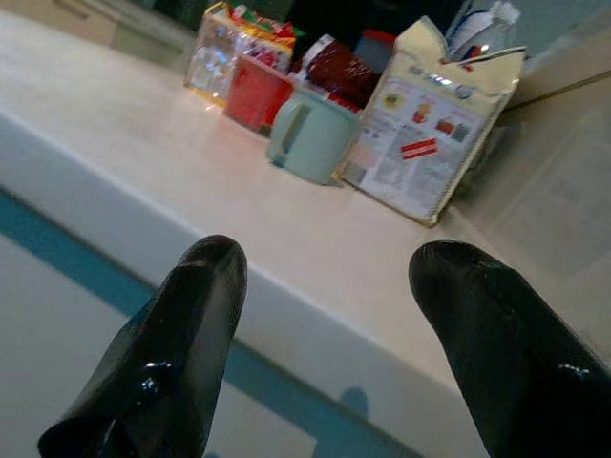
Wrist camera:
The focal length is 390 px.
depth of the point at x=193, y=80
[mm] Answer in a sentence. Answer: The range from the camera to the point at x=193, y=80 is 619 mm.
What's the camera's distance to the point at x=254, y=407 in mm? Answer in a sentence. Answer: In camera coordinates, the point at x=254, y=407 has a depth of 197 mm.
Which is the closer of the two, the point at x=255, y=238 or the point at x=316, y=235? Answer in a sentence. Answer: Of the point at x=255, y=238 and the point at x=316, y=235, the shallower in depth is the point at x=255, y=238.
Measure the straight-line distance from the point at x=338, y=347 to the point at x=193, y=80. [mm] Answer in a sentence. Answer: Between the point at x=338, y=347 and the point at x=193, y=80, the distance is 569 mm.
